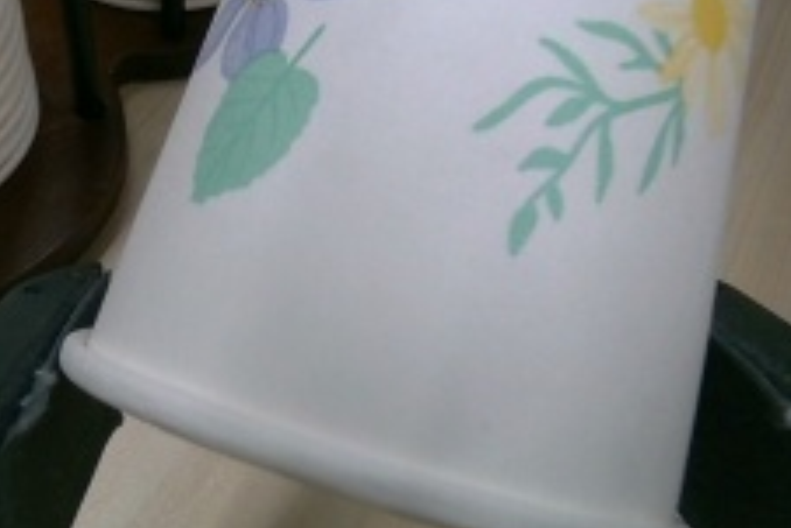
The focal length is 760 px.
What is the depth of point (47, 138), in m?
0.191
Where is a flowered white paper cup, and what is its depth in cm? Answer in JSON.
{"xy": [407, 312], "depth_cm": 5.1}
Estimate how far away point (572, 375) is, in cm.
5.2
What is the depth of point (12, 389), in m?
0.067
